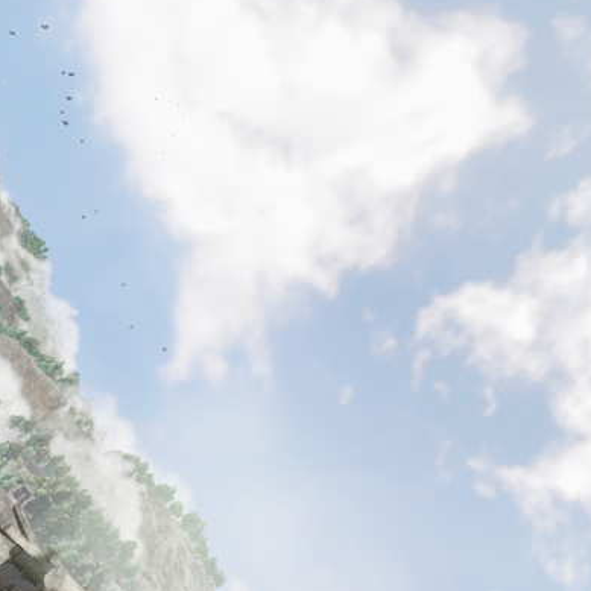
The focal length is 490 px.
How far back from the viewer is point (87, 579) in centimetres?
6728

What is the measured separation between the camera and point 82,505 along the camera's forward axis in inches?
2777

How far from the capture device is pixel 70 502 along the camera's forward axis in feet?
227

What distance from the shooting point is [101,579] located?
68655 mm

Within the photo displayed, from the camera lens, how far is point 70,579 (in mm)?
6484

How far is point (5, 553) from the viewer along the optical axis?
1140 inches
